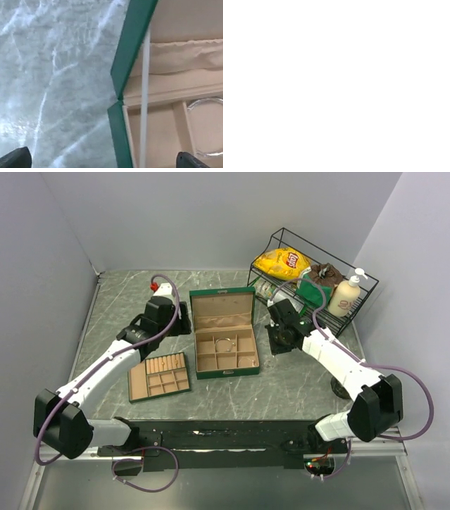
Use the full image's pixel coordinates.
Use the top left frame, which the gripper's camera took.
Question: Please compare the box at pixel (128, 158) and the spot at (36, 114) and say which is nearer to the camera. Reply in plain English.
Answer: Of the box at pixel (128, 158) and the spot at (36, 114), the shallower in depth is the box at pixel (128, 158).

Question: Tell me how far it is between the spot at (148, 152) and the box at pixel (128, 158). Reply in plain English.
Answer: The distance of the spot at (148, 152) from the box at pixel (128, 158) is about 6 cm.

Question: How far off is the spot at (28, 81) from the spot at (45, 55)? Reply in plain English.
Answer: The vector from the spot at (45, 55) to the spot at (28, 81) has a length of 3 cm.

